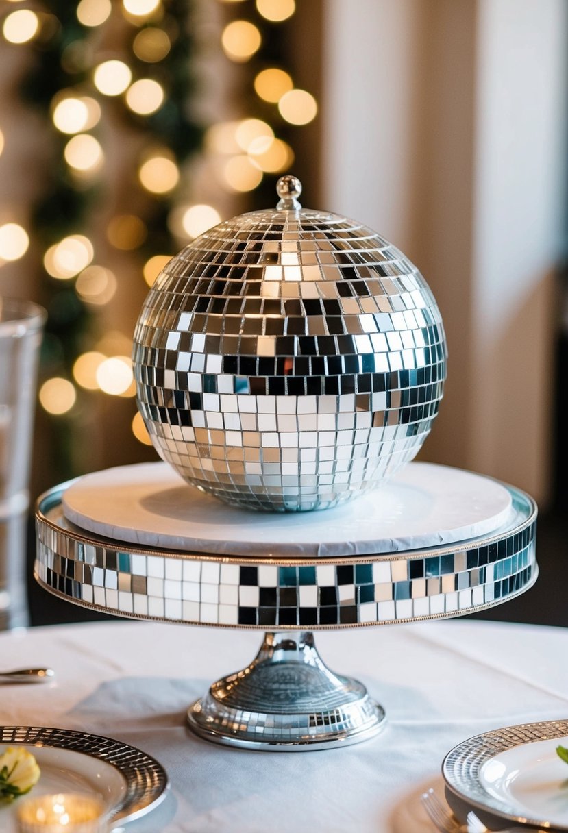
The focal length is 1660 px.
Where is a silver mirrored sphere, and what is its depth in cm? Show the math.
Pixel: (290, 359)
Edge pixels: (142, 412), (435, 305)
Span in pixels = √((435 - 142)² + (412 - 305)²) = 312 px
Real span ≈ 19.7 cm
Depth = focal length · real span / span in pixels = 1660 · 19.7 / 312 = 104.8 cm
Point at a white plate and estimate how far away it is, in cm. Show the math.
Pixel: (305, 536)
Edge pixels: (66, 512), (509, 516)
Span in pixels = √((509 - 66)² + (516 - 512)²) = 443 px
Real span ≈ 28.7 cm
Depth = focal length · real span / span in pixels = 1660 · 28.7 / 443 = 107.5 cm
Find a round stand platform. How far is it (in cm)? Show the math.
Pixel: (289, 605)
Edge pixels: (51, 592), (534, 579)
Span in pixels = √((534 - 51)² + (592 - 579)²) = 483 px
Real span ≈ 29.7 cm
Depth = focal length · real span / span in pixels = 1660 · 29.7 / 483 = 102.1 cm
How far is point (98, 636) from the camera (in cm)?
127.5
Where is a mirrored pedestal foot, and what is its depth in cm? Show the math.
Pixel: (286, 701)
Edge pixels: (190, 706), (381, 706)
Span in pixels = 381 - 190 = 191 px
Real span ≈ 12.6 cm
Depth = focal length · real span / span in pixels = 1660 · 12.6 / 191 = 109.5 cm
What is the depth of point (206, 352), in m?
1.037
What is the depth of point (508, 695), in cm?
114.9
